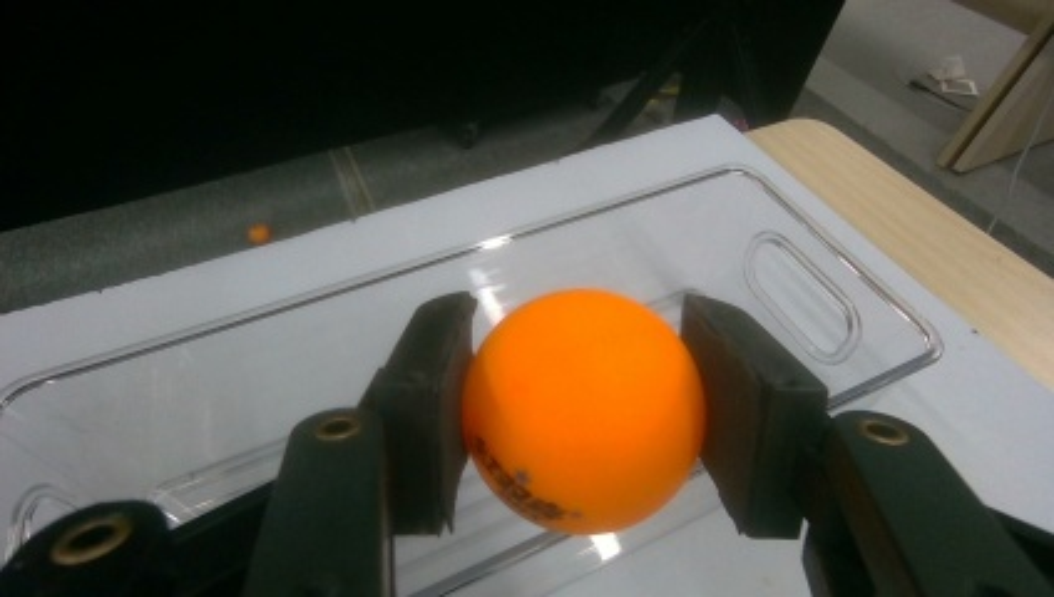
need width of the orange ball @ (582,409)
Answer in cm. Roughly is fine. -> 4 cm.
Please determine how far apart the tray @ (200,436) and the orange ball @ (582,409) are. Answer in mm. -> 192 mm.
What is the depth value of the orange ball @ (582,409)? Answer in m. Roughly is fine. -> 0.08 m.
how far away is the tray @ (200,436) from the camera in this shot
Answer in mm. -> 207 mm.
